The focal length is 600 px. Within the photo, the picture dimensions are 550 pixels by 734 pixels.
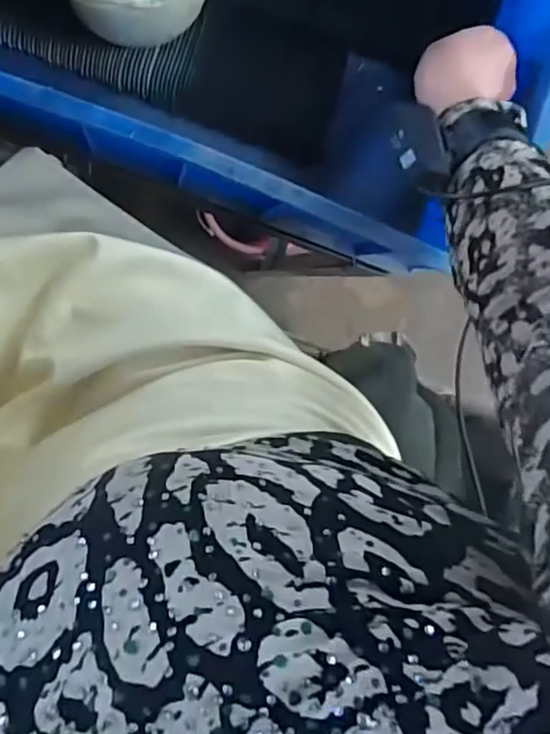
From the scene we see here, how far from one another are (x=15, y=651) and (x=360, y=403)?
29.2 cm

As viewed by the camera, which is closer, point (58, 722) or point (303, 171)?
point (58, 722)

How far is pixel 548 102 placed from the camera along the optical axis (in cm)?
47.0

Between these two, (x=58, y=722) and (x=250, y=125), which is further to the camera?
(x=250, y=125)

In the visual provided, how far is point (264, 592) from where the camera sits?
0.181 meters

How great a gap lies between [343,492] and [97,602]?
0.087 m

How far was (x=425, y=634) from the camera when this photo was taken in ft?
0.560

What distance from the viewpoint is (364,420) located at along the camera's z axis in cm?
41.7

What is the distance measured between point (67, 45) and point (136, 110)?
3.73 inches

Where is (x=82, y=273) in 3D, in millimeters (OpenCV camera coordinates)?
(-153, -76, 448)

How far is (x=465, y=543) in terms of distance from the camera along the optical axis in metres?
0.218

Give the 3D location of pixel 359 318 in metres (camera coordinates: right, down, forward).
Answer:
(0.171, -0.117, 1.304)

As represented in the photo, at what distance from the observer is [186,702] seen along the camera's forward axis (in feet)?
0.549

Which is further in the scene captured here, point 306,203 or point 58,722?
point 306,203

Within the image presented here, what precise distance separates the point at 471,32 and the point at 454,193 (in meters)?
0.191

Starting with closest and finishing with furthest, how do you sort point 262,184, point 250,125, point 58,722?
point 58,722 < point 262,184 < point 250,125

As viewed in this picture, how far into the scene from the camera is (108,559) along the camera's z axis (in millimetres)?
186

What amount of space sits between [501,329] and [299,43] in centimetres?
39.7

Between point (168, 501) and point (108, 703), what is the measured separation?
0.054m

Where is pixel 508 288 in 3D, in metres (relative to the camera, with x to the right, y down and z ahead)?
(0.117, -0.044, 0.322)

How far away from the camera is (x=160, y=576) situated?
18.2 cm

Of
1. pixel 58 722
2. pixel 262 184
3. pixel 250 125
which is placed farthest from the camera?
pixel 250 125

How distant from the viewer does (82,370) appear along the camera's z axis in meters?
0.429
